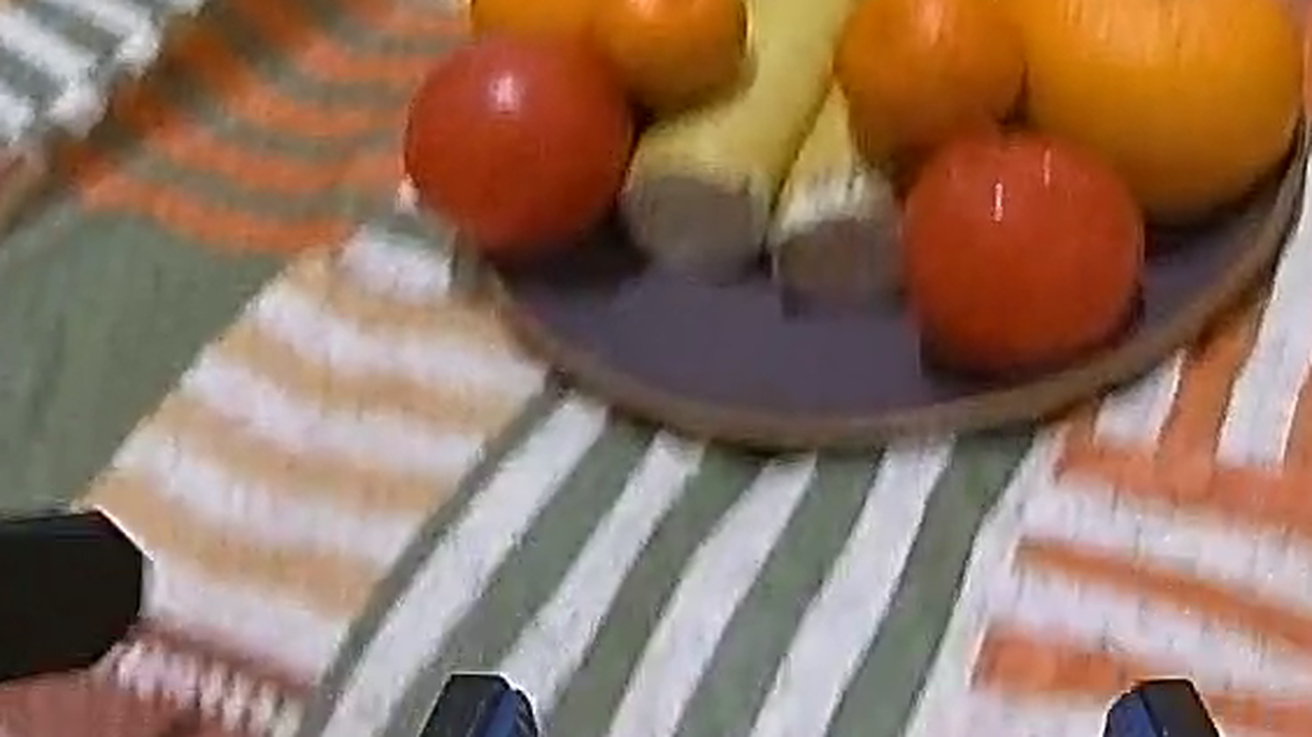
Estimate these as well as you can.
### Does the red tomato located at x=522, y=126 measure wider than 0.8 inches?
yes

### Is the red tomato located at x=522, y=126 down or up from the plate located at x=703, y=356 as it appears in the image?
up

